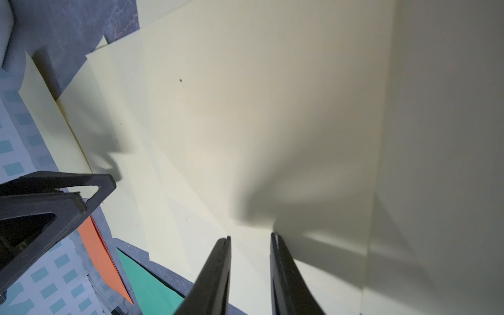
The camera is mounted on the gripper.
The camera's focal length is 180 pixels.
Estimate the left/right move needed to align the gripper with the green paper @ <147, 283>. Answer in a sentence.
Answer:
My estimate is 14.5 cm to the left.
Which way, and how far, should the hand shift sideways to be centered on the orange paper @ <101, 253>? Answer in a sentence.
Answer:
My estimate is 29.8 cm to the left.
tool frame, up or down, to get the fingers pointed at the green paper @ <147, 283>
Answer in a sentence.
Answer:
Go down.
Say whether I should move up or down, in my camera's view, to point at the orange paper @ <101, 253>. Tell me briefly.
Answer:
Down, toward the orange paper @ <101, 253>.
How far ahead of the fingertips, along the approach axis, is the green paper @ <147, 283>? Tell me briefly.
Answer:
Roughly 8.4 cm ahead of the tips.
